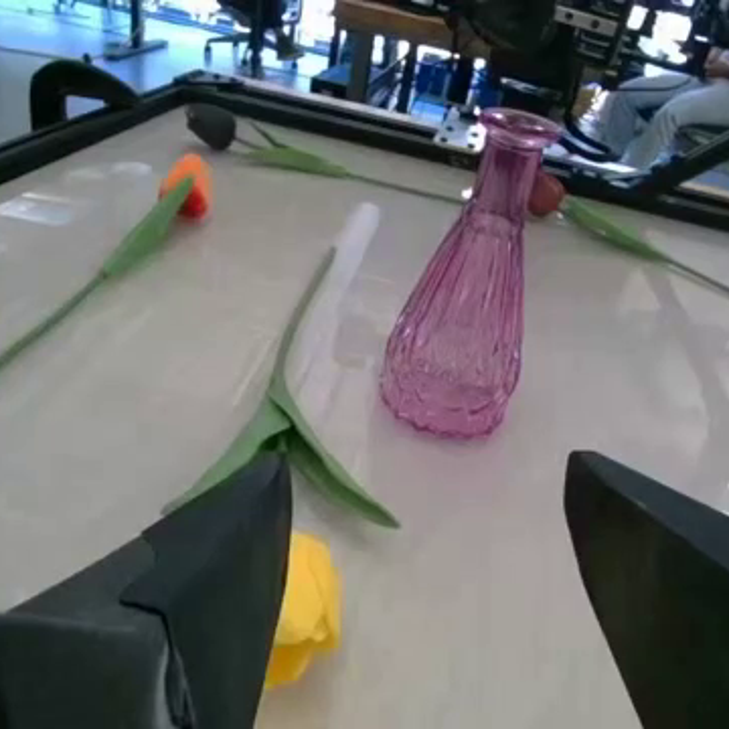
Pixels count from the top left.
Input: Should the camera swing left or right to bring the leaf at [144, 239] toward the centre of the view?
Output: left
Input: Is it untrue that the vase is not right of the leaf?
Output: yes
